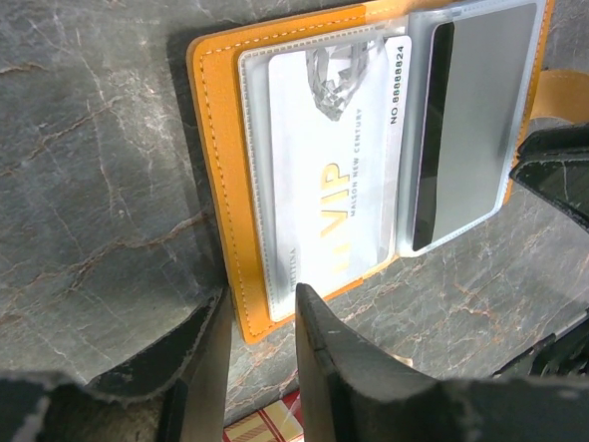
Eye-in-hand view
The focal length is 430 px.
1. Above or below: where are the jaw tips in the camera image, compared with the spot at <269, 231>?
below
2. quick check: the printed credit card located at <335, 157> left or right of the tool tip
right
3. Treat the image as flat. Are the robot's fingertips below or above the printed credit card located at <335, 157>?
below
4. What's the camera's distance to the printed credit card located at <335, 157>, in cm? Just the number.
13.8
